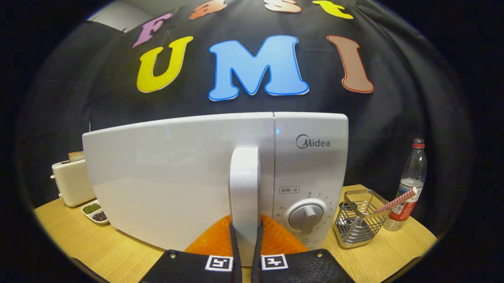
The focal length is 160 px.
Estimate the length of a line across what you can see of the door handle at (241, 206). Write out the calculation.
Physical size ≈ 2.0 cm
Edge pixels: (230, 206), (258, 206)
Size in pixels = 258 − 230 = 28 px
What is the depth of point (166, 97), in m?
0.503
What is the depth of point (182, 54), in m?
0.467
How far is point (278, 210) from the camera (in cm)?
13.5
